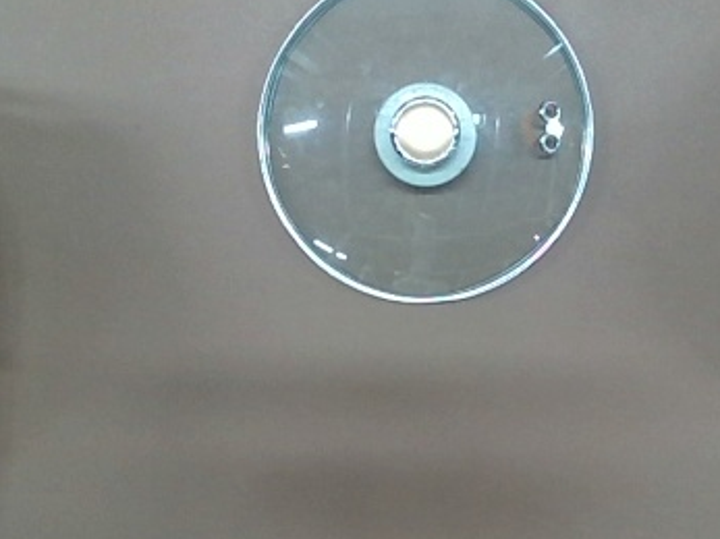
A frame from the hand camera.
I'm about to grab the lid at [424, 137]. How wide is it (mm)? 239mm
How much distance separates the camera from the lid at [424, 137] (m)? 0.549m
